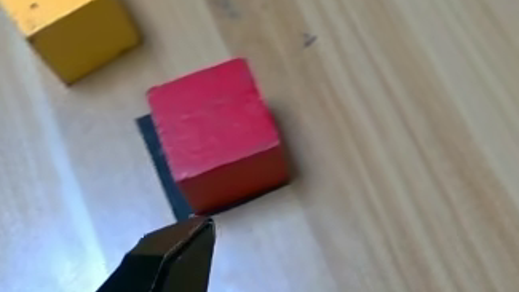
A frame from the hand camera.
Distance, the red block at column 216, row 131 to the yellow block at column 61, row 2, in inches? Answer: approx. 3.3 in
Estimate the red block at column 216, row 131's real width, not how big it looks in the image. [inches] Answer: approx. 1.6 in
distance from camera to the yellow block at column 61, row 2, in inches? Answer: approx. 9.6 in
